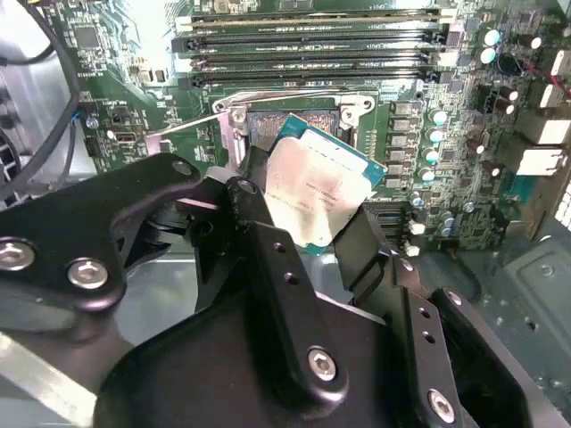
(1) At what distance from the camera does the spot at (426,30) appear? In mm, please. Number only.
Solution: 199
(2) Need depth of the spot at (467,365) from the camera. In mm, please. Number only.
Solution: 101
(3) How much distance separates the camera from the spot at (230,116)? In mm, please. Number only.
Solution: 227
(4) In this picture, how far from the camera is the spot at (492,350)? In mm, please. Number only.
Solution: 97
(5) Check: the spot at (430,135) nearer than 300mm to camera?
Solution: Yes
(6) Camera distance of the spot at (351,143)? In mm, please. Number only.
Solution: 237
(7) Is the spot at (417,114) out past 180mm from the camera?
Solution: Yes
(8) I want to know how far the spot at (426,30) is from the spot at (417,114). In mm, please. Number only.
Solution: 50
